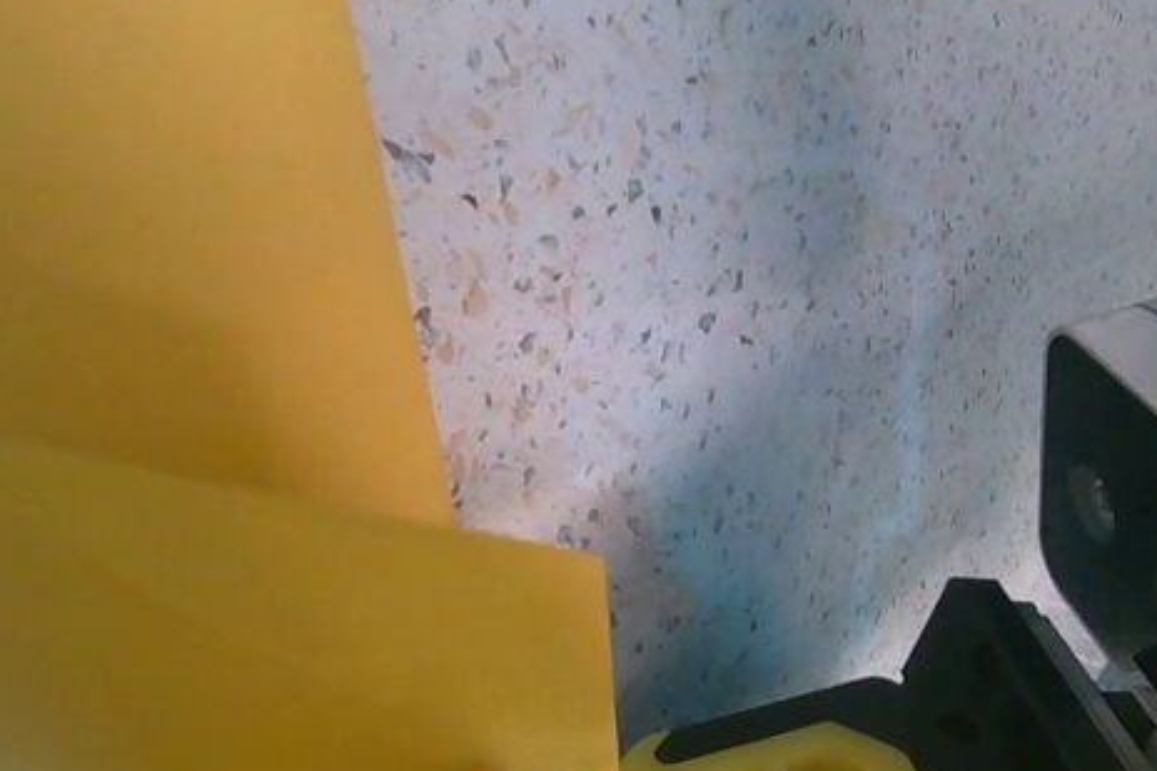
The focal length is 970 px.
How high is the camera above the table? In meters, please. 0.085 m
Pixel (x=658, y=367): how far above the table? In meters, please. 0.000 m
